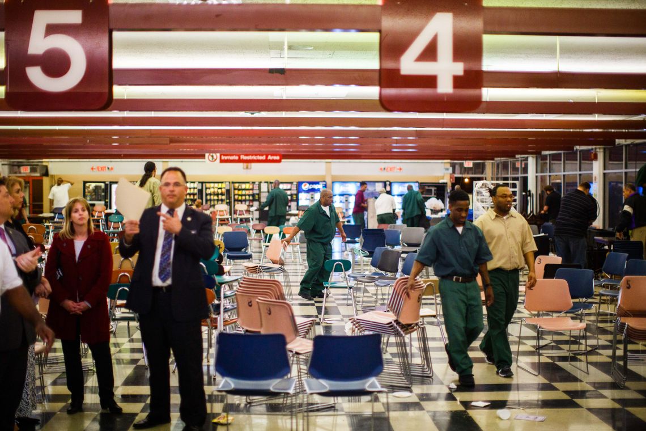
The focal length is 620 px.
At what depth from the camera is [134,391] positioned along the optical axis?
5.12m

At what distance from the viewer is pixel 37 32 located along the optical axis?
375 cm

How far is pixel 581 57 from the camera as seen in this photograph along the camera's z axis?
8828 millimetres

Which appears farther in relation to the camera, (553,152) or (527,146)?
(553,152)

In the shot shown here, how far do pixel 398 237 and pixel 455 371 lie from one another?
23.5 ft

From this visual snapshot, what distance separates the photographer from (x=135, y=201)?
147 inches

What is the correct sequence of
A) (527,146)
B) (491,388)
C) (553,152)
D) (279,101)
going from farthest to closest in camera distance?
(553,152) → (527,146) → (279,101) → (491,388)

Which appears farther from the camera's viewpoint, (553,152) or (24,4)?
(553,152)

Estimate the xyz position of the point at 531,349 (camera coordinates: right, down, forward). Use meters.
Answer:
(2.25, 1.45, 6.70)

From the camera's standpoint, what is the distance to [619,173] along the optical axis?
16.5 m

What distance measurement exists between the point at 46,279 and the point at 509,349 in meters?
3.91

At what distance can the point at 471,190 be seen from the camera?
2711 cm

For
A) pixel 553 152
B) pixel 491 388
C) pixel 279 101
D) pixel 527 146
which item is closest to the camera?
pixel 491 388

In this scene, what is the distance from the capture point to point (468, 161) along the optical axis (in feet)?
80.9

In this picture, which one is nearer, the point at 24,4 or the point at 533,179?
the point at 24,4

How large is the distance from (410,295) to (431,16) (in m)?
2.40

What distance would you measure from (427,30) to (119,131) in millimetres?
11828

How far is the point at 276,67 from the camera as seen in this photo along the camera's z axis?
28.9ft

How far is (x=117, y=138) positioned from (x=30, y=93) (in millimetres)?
13008

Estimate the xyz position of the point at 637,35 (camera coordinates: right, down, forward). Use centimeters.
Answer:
(250, -143, 494)

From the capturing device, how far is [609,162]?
17.1 meters

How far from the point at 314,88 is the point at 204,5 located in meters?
6.86

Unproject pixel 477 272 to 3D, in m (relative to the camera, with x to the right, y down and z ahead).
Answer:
(1.32, 0.49, 5.29)
